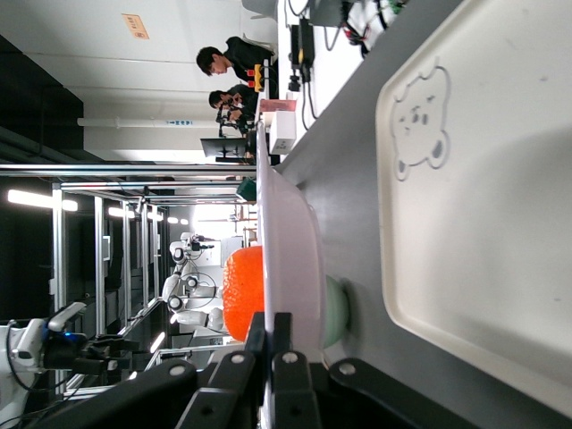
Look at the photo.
From where the picture was taken, the plate @ <290, 259> is about 0.171 m away.
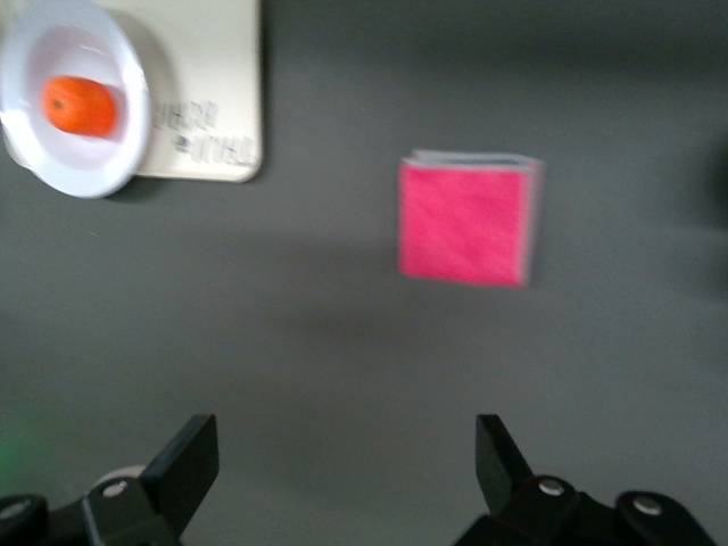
From where the picture was taken, the pink cloth @ <468, 221> is about 0.417 m away.
